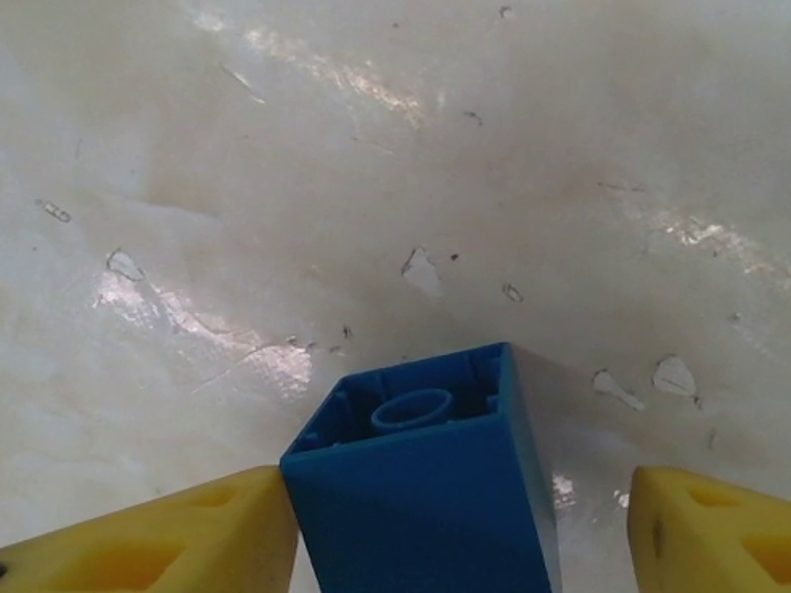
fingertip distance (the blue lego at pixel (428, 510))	1 cm.
